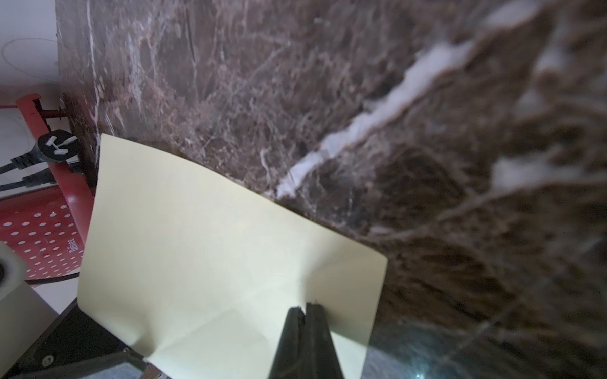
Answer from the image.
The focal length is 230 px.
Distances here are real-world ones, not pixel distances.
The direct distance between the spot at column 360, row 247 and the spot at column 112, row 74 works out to 0.197 m.
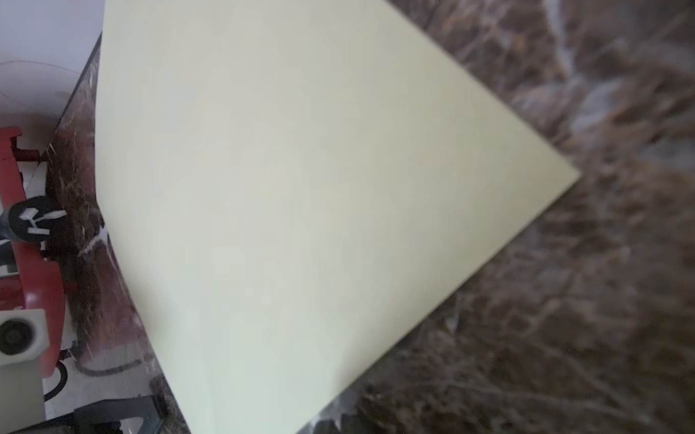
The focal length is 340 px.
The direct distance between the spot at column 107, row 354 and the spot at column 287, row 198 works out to 0.281 m.
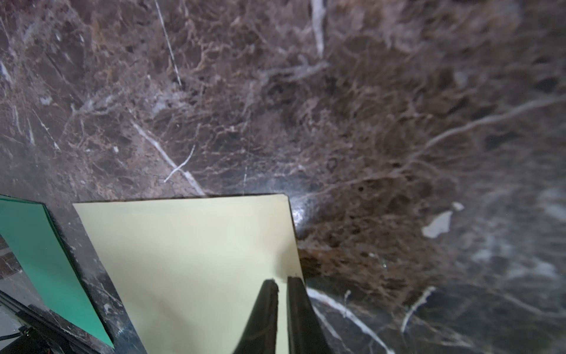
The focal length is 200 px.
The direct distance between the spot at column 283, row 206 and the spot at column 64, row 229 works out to 0.245 m.
